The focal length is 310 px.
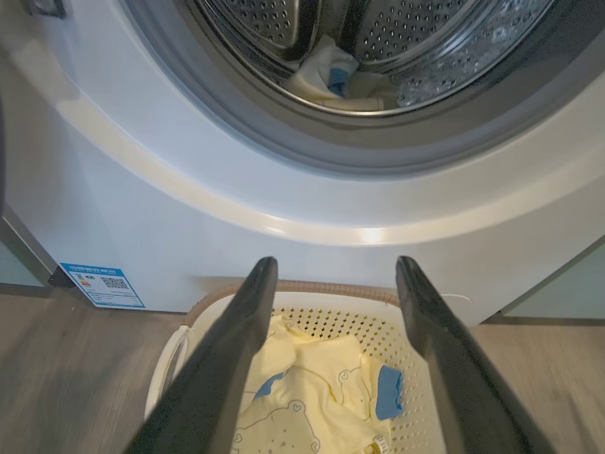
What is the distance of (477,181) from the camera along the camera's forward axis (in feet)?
0.884

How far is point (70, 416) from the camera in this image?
40.7cm

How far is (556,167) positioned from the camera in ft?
0.809

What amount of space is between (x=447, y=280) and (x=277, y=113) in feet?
0.948

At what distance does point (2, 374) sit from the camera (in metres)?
0.427

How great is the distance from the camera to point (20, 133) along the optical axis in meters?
0.231

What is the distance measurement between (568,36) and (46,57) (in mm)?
356

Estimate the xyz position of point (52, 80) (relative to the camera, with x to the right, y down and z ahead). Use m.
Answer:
(-0.165, -0.097, 0.213)

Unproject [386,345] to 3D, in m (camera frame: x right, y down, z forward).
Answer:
(0.117, 0.164, 0.421)

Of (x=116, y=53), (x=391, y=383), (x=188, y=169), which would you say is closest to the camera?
(x=116, y=53)

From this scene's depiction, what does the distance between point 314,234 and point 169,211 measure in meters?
0.136

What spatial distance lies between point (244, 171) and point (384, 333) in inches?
11.43

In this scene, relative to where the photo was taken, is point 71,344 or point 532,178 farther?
point 71,344

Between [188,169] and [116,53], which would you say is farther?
[188,169]

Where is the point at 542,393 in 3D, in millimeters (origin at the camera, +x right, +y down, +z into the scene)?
(406, 284, 475)

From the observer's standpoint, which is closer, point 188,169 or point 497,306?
point 188,169

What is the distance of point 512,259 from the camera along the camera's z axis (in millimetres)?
333

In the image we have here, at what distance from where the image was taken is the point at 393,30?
46.7 cm

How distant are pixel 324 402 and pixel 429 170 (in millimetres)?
325

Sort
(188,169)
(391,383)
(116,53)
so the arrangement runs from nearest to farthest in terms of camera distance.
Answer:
(116,53), (188,169), (391,383)

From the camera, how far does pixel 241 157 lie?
0.262 meters

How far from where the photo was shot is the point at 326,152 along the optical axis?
0.258 metres

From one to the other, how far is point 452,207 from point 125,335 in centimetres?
47.3
